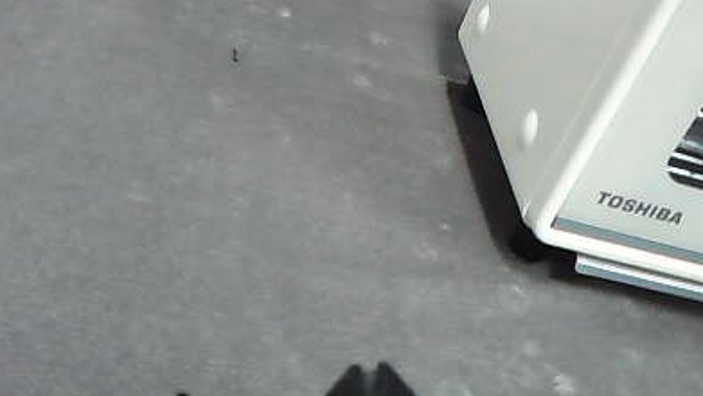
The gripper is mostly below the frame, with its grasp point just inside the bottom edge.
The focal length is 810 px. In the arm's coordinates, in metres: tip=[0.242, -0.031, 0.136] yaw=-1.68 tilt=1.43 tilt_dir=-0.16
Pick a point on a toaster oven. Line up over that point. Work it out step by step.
Toaster oven: pixel (694, 35)
Where the gripper would land: below the image
Error right in the image ≈ 0.118 m
Error up in the image ≈ 0.203 m
Image right, in the arm's axes = (cos(yaw), sin(yaw)) = (cos(-1.68), sin(-1.68)) = (-0.109, -0.994)
Image up, in the arm's axes = (-sin(yaw), cos(yaw)) = (0.994, -0.109)
Move = error right * image right + error up * image up = 0.118 * (-0.109, -0.994) + 0.203 * (0.994, -0.109) = (0.189, -0.139) m
Goal = tip + move = (0.242, -0.031) + (0.189, -0.139) = (0.431, -0.170) m
Distance to move = sqrt(0.189^2 + (-0.139)^2) = 0.235 m
Lined up to begin with (within 0.02 m)? 0.235 >= 0.02, so no
